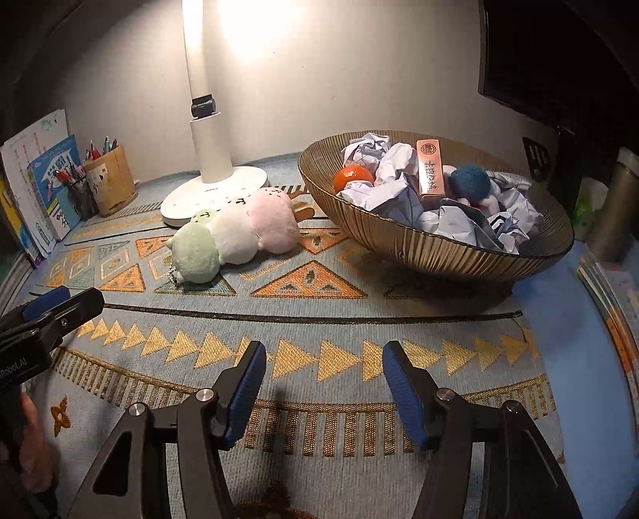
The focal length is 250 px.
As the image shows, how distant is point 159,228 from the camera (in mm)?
269

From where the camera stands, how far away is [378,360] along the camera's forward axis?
0.143 m

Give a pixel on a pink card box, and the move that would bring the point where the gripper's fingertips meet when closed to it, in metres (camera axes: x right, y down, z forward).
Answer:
(430, 168), offset (0.080, -0.123, 0.028)

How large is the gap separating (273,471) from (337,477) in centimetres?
3.3

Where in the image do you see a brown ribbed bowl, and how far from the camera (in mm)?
(403, 244), 124 mm

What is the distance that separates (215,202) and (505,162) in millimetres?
370

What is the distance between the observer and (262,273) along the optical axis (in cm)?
20.0

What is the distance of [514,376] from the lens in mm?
123

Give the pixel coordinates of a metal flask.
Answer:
(613, 208)

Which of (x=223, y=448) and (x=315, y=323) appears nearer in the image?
(x=223, y=448)

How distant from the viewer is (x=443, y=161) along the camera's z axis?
282mm

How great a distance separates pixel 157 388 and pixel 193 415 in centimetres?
9.9

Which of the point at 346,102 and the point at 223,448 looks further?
the point at 346,102

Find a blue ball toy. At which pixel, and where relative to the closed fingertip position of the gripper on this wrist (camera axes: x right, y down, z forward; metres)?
(469,182), offset (0.120, -0.120, 0.035)

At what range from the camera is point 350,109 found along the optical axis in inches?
11.81

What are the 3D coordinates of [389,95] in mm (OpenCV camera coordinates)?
(99, -280, 277)

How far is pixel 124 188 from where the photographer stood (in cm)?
33.0

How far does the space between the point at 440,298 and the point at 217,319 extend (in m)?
0.169

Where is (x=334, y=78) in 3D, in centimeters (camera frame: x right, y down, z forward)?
(1.7, -29.8, 26.5)

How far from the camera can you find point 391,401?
124mm

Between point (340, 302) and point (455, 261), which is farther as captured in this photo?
point (340, 302)
